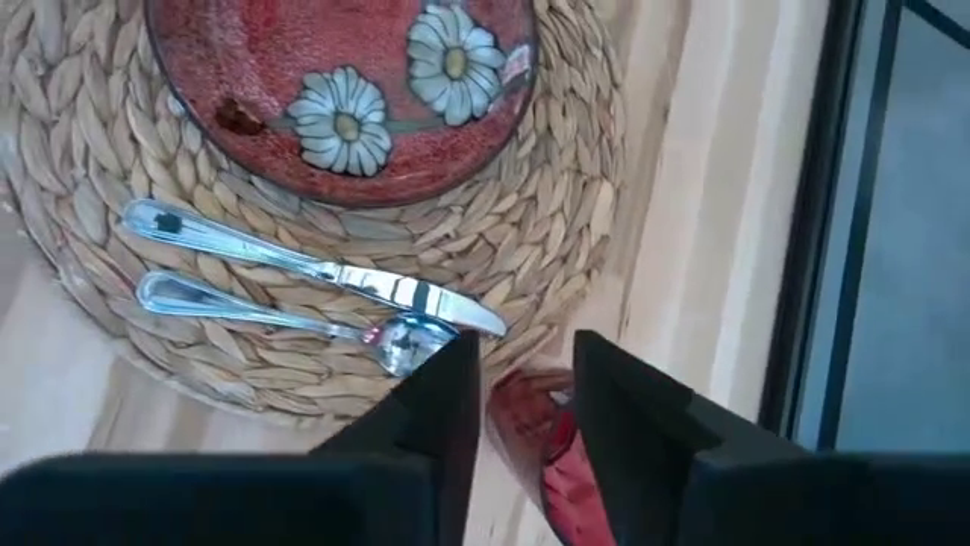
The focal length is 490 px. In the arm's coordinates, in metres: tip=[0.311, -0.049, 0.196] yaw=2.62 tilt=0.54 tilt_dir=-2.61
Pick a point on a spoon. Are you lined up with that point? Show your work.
Spoon: at (406, 345)
Where the gripper would land: (415, 336)
Offset right in the picture ≈ -0.005 m
Offset up in the picture ≈ -0.004 m
Picture right, in the arm's axes = (cos(yaw), sin(yaw)) = (cos(2.62), sin(2.62)) = (-0.867, 0.498)
Picture up, in the arm's axes = (-sin(yaw), cos(yaw)) = (-0.498, -0.867)
Move = offset right × picture right + offset up × picture up = -0.005 × (-0.867, 0.498) + (-0.004) × (-0.498, -0.867) = (0.006, 0.001) m
Goal = tip + move = (0.311, -0.049) + (0.006, 0.001) = (0.317, -0.048) m
Distance to move = √(0.006² + 0.001²) = 0.006 m
Lined up (within 0.02 m)? 0.006 < 0.02, so yes
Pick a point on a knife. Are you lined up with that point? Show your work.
Knife: at (320, 270)
Where the gripper would land: (415, 336)
Offset right in the picture ≈ -0.052 m
Offset up in the picture ≈ 0.037 m
Picture right, in the arm's axes = (cos(yaw), sin(yaw)) = (cos(2.62), sin(2.62)) = (-0.867, 0.498)
Picture up, in the arm's axes = (-sin(yaw), cos(yaw)) = (-0.498, -0.867)
Move = offset right × picture right + offset up × picture up = -0.052 × (-0.867, 0.498) + 0.037 × (-0.498, -0.867) = (0.027, -0.058) m
Goal = tip + move = (0.311, -0.049) + (0.027, -0.058) = (0.338, -0.107) m
Distance to move = √(0.027² + (-0.058)²) = 0.064 m
Lined up (within 0.02 m)? 0.064 ≥ 0.02, so no
